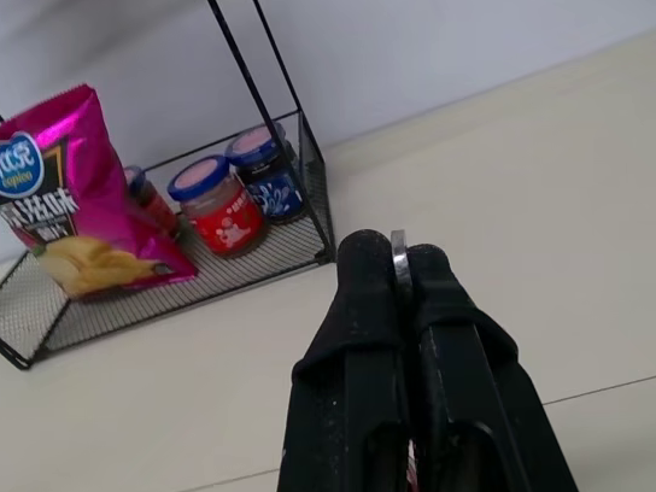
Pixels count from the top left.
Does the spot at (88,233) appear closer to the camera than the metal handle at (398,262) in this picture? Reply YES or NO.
NO
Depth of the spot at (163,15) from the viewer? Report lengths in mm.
approx. 494mm
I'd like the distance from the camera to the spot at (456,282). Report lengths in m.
approx. 0.084m
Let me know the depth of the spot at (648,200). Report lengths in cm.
approx. 31.8cm
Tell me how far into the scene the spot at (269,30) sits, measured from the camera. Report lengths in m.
approx. 0.489m
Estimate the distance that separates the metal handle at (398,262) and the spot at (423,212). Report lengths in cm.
approx. 32.2cm
